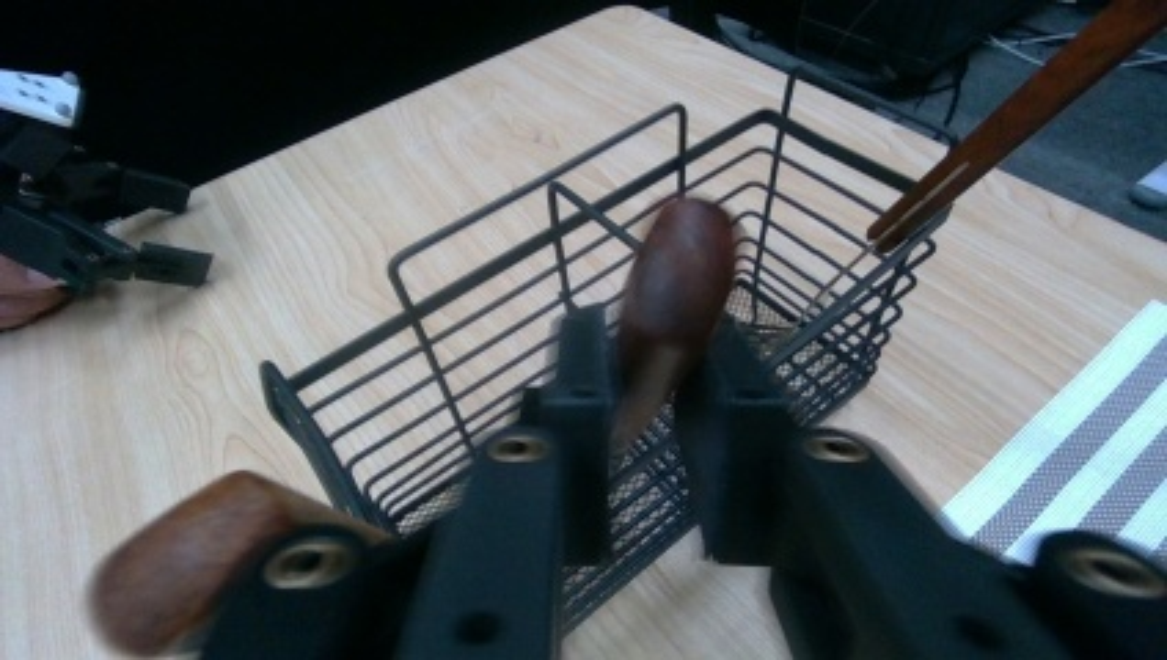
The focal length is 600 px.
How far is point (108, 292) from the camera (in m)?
0.398
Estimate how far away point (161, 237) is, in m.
0.431
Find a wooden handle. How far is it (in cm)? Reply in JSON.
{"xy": [950, 180], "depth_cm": 15.6}
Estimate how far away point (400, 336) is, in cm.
34.7
